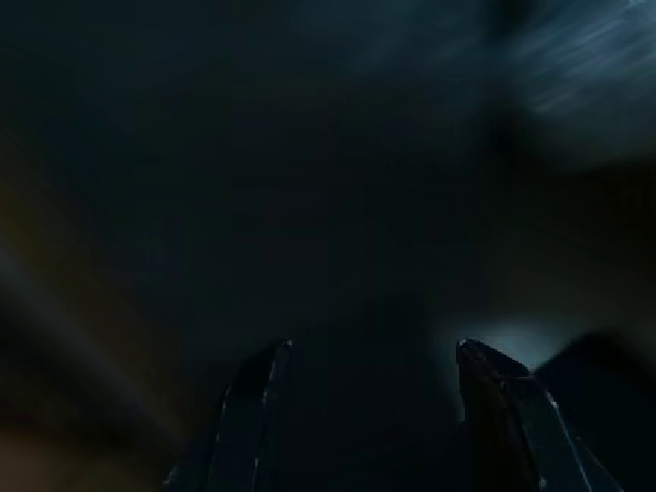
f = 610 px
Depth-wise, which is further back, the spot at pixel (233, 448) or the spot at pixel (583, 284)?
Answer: the spot at pixel (583, 284)
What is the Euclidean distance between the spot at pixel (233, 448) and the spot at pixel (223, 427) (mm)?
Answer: 5 millimeters
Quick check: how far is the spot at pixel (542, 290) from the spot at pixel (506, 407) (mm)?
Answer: 790 millimeters
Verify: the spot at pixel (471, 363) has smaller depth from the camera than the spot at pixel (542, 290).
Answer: yes
